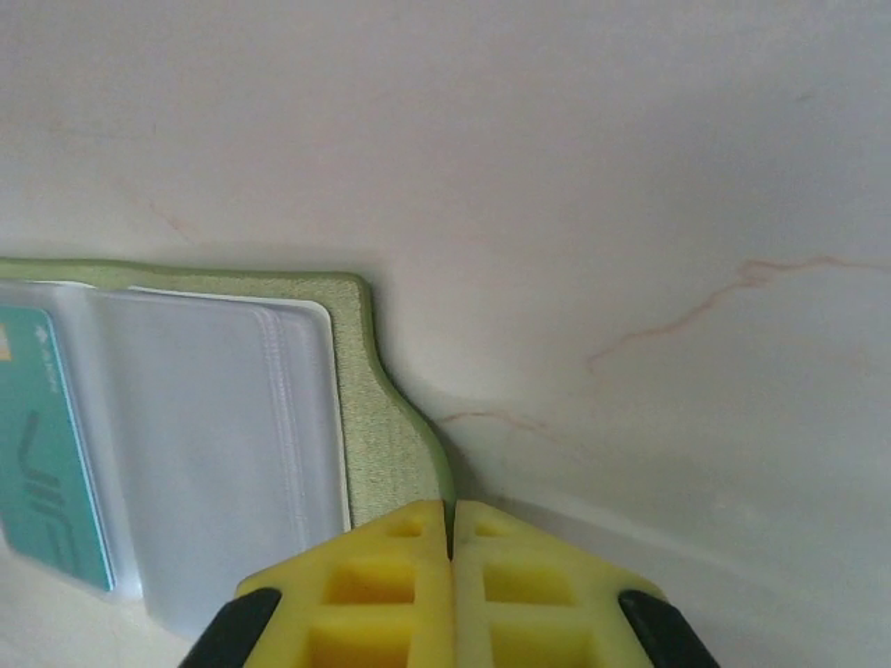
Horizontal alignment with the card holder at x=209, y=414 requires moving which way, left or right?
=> Left.
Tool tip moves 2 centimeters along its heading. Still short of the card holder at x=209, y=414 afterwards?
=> Yes.
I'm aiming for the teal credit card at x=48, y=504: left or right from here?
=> Left.
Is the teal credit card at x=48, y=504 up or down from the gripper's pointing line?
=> Down.
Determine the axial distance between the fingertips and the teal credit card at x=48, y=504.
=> 6.3 centimeters.
